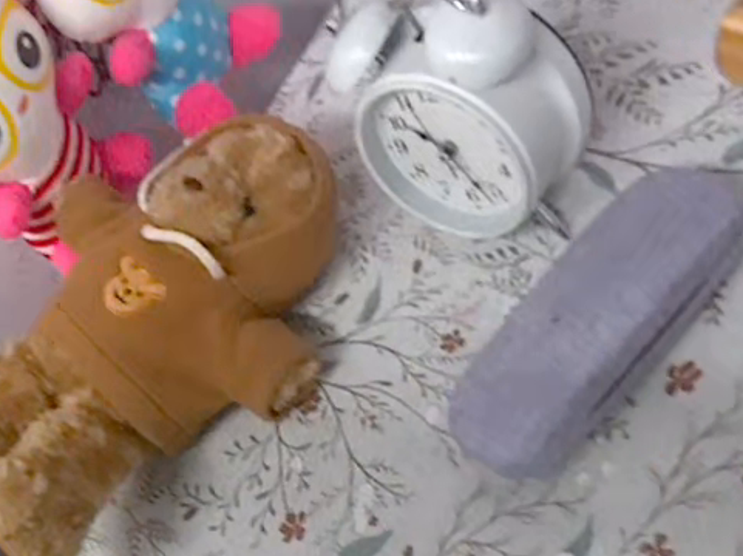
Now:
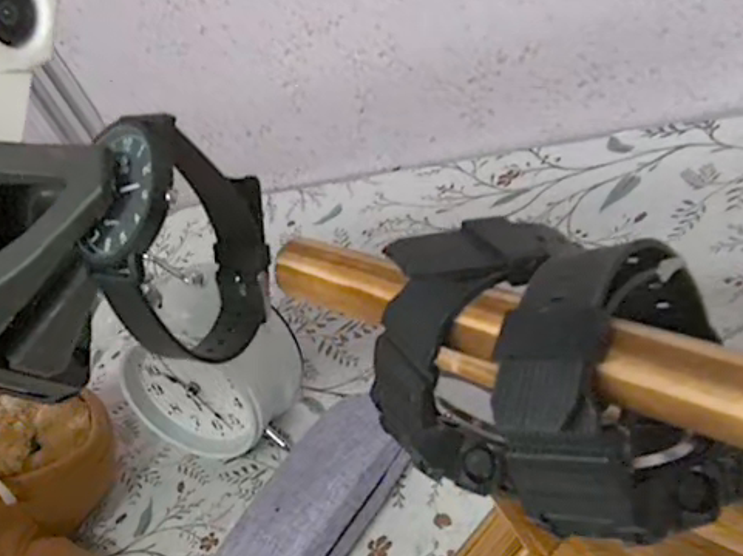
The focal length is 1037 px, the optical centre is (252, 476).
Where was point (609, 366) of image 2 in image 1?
out of view
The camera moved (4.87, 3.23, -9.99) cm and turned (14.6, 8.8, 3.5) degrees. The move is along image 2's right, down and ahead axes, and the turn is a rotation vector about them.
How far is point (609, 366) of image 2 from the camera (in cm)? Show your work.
Same point in image 1: out of view, so can't triangulate
Depth by eye ≈ 23.0 cm
